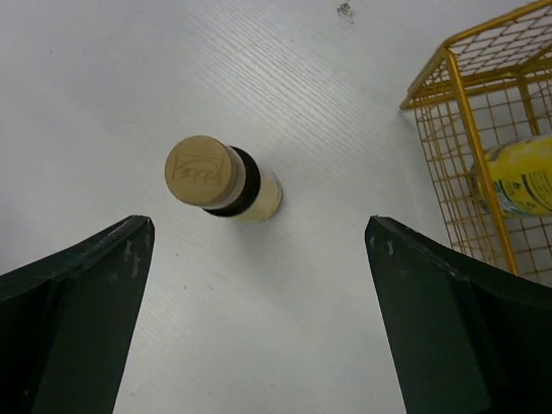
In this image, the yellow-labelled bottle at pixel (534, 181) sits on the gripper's right.
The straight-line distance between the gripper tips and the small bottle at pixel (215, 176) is 25 millimetres.
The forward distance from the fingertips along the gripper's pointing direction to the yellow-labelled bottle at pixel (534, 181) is 33 millimetres.
